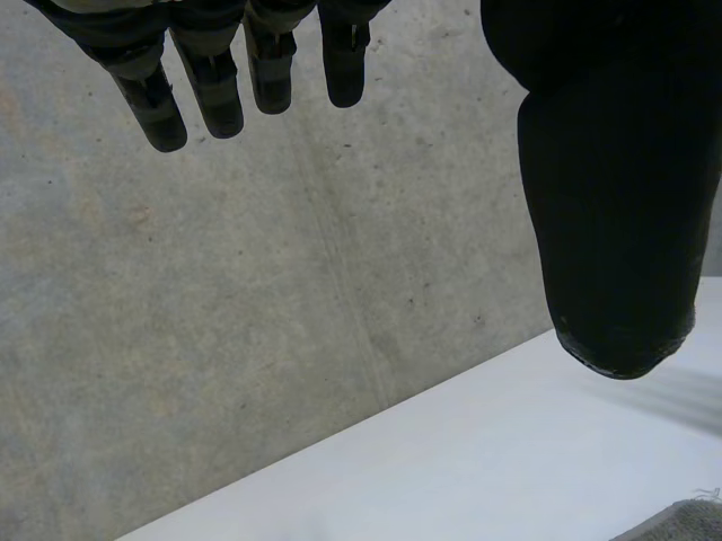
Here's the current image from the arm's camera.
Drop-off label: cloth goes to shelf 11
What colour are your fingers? Black
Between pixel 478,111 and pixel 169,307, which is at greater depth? pixel 478,111
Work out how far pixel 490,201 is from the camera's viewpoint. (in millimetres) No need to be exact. 787
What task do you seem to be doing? Unclear, possibly handling the grey cloth
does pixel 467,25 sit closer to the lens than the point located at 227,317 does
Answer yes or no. No
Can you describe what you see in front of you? My black fingers hang down from the top of the view, with a large one on the right. Behind them are a mottled grey, concrete-like surface and a smooth white surface with a slanted edge. A bit of grey, fuzzy fabric shows in the bottom right corner.
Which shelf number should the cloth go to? Shelf 11
